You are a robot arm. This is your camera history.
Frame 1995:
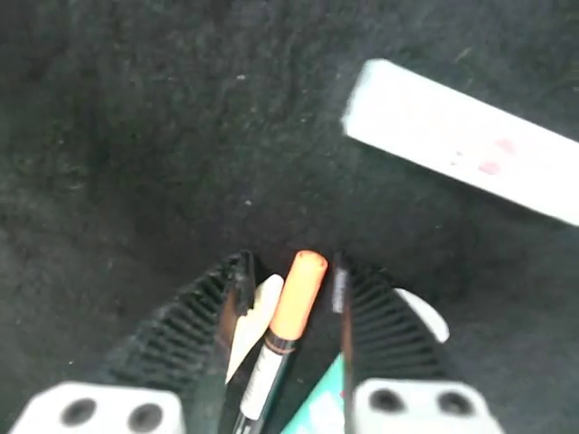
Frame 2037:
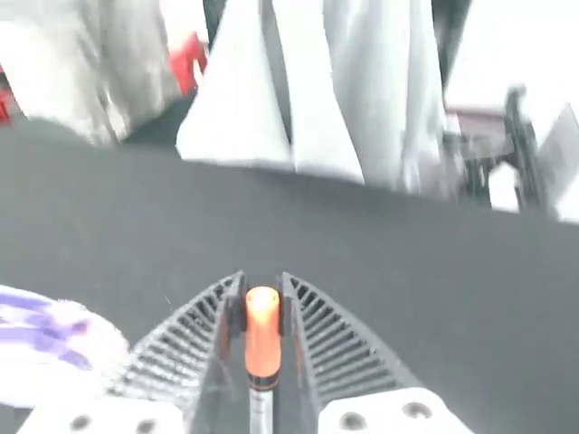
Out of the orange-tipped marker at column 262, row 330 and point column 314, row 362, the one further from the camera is the orange-tipped marker at column 262, row 330.
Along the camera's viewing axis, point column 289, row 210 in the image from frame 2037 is 44.9 centimetres out.
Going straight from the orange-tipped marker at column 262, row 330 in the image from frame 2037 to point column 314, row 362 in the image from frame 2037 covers 3.4 centimetres.
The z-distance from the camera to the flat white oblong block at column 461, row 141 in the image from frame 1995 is 10.2 centimetres.
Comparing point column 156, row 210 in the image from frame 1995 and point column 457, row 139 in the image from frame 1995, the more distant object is point column 156, row 210 in the image from frame 1995.
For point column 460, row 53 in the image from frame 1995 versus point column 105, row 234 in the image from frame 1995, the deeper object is point column 105, row 234 in the image from frame 1995.
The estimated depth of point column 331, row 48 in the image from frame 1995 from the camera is 10.5 centimetres.
